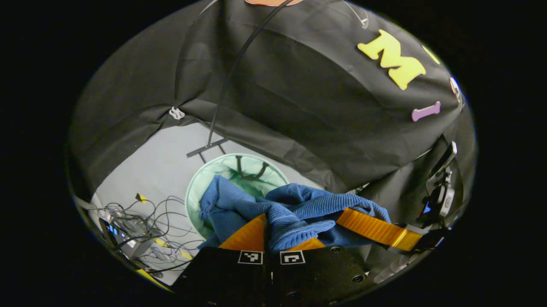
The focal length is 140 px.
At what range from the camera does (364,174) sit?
79.4cm

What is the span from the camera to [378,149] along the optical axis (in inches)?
25.17

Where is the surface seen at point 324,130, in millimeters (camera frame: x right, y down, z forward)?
(307, -164, 749)

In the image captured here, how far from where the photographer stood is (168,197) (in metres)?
0.54

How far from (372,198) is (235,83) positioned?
1.17 m

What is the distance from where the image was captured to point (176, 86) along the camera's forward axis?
553mm

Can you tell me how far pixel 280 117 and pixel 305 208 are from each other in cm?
70.7

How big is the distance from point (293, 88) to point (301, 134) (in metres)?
0.34

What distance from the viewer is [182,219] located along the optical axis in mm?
519

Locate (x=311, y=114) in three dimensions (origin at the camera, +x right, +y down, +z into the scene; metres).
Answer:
(0.215, -0.253, 0.693)

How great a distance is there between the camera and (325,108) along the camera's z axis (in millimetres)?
630

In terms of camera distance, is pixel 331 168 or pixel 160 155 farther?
pixel 331 168

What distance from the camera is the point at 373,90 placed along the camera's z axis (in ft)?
1.42

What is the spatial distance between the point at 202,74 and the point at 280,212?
0.83 meters

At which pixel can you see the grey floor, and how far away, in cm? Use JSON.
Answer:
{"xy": [162, 157], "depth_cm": 62.0}

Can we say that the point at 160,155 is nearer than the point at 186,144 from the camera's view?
Yes

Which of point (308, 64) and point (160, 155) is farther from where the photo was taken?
point (160, 155)

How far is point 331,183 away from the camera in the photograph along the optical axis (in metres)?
0.96
